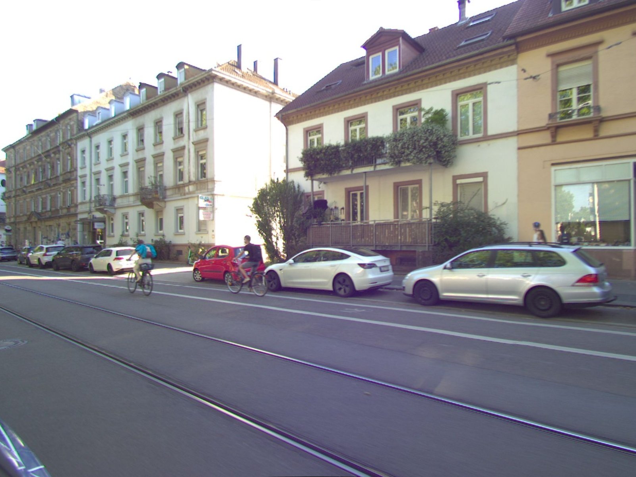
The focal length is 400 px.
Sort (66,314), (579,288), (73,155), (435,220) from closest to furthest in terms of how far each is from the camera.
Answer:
(579,288)
(66,314)
(435,220)
(73,155)

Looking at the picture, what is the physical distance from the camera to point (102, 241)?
40.0 m

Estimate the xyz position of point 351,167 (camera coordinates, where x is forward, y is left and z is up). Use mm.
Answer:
(17128, -1462, 2972)

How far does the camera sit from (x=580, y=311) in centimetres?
817

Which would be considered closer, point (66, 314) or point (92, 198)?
point (66, 314)

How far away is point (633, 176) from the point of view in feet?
40.1

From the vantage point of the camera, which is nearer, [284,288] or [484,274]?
[484,274]

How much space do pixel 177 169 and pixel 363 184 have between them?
16.8m

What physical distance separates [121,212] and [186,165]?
10.7 metres

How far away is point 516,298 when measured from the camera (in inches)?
332

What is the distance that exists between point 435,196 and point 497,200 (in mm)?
2393

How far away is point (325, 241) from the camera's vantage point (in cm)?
1808

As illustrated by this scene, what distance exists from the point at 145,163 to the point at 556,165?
29.0 m

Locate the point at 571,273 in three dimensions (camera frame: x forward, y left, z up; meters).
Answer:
(7.82, -5.00, -0.66)

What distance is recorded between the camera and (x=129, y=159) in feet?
111

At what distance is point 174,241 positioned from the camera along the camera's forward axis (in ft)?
96.2

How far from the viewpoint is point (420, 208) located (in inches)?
659

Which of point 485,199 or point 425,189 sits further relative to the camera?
point 425,189

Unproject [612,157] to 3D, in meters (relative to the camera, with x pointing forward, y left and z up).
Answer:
(12.52, -9.32, 2.48)

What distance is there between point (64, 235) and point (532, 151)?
45.9 m

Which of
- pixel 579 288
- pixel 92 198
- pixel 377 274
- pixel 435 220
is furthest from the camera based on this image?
pixel 92 198

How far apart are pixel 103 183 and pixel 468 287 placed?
3731cm

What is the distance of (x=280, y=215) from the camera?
1962 cm
